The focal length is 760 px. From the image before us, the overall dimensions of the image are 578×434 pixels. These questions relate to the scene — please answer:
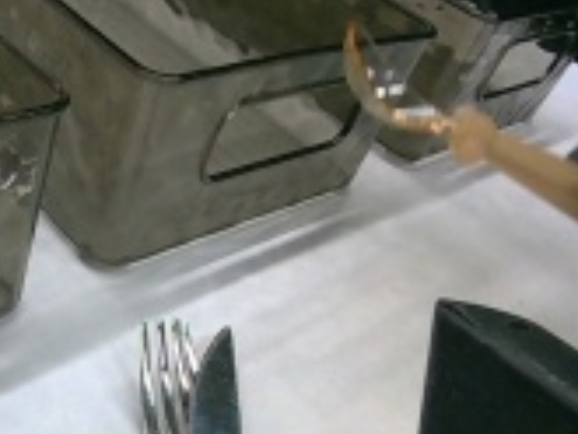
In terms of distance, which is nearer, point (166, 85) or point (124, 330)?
point (166, 85)

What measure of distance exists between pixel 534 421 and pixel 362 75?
22.5cm

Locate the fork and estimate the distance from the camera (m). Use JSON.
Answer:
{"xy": [169, 404], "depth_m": 0.217}

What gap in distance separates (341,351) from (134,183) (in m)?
0.095

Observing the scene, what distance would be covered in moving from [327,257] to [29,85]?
0.500ft

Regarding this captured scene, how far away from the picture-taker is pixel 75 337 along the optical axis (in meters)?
0.229

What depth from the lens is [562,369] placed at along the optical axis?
84 mm

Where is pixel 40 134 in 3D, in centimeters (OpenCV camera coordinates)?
(-6.2, -2.1, 18.6)

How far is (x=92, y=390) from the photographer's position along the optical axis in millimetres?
216

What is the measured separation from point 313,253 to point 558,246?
0.138 metres

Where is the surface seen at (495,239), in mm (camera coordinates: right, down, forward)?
(91, 12, 374)

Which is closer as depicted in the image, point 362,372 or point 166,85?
point 166,85

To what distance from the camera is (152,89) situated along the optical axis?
0.713ft

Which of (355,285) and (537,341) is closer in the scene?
(537,341)

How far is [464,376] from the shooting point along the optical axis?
0.304ft

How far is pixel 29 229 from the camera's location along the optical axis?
0.678 ft

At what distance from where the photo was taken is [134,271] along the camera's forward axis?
0.264 metres

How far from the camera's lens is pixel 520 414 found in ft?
0.273
